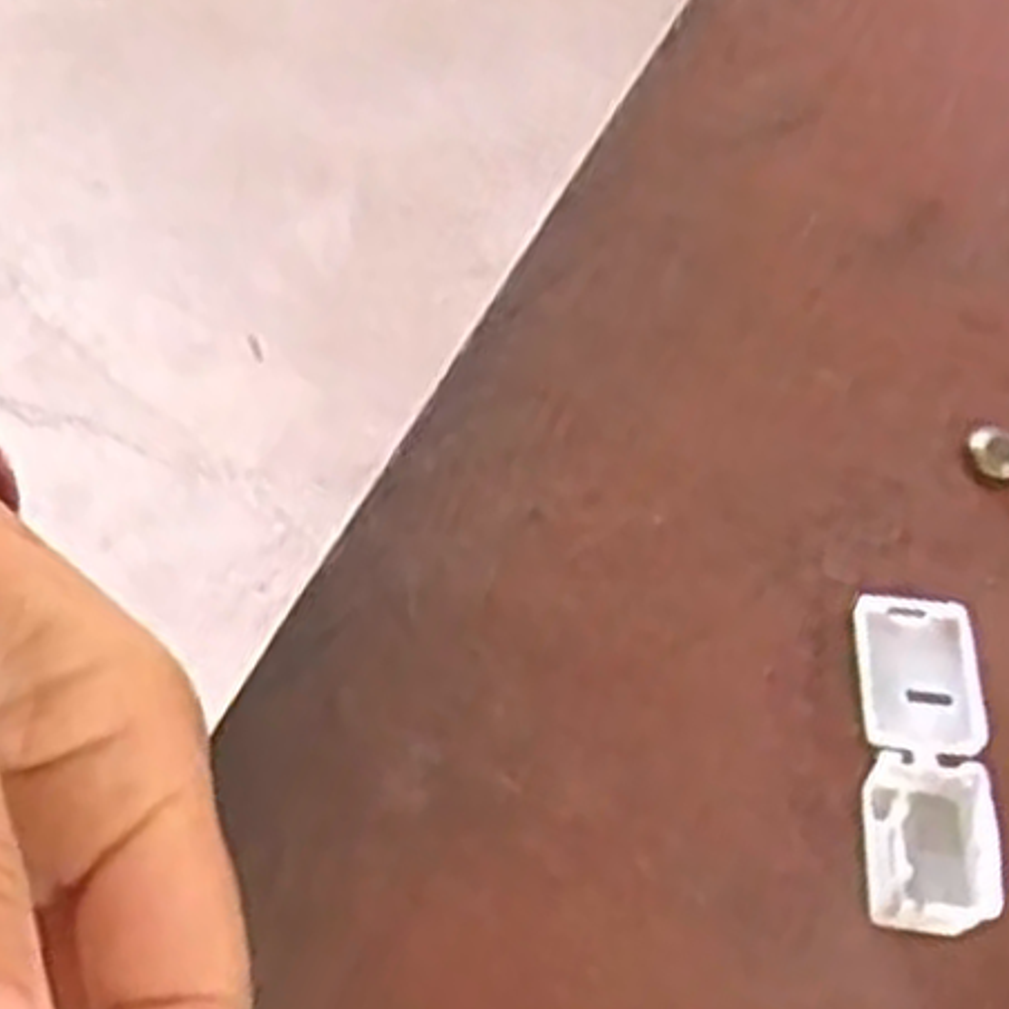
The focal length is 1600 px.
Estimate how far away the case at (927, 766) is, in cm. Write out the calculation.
Edge pixels: (918, 598), (936, 937)
Real size: about 5.7 cm
Apparent size = sqrt((936 - 918)^2 + (937 - 598)^2) = 339 px
Depth = focal length * real size / apparent size = 1600 * 5.7 / 339 = 26.9 cm
